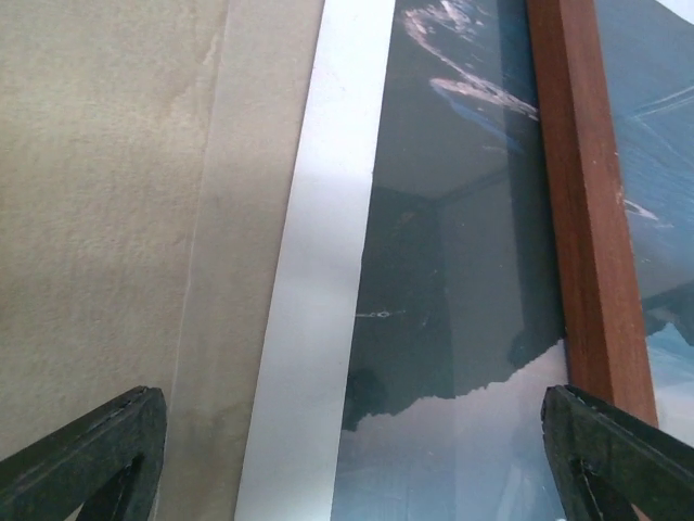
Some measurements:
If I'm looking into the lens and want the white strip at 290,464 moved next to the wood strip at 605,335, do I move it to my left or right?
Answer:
left
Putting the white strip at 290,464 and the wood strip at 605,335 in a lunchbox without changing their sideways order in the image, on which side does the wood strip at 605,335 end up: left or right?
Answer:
right
